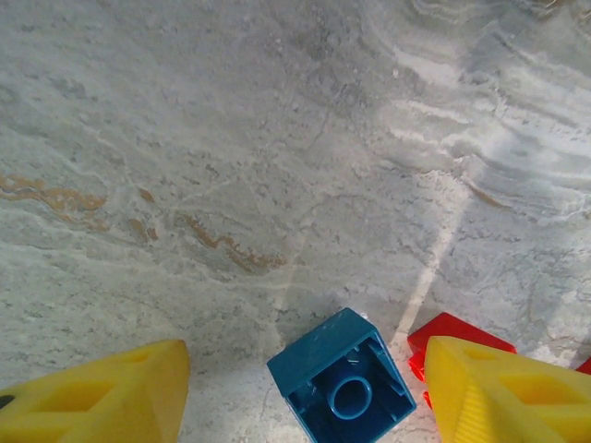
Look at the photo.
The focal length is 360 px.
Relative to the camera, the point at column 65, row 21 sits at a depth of 0.091 metres.
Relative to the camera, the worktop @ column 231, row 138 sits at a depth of 0.107 metres.
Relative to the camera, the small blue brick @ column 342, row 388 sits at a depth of 0.109 metres.
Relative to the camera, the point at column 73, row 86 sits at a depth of 0.093 metres.
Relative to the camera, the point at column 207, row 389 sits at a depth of 0.112 metres.
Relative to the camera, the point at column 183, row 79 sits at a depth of 0.101 metres.
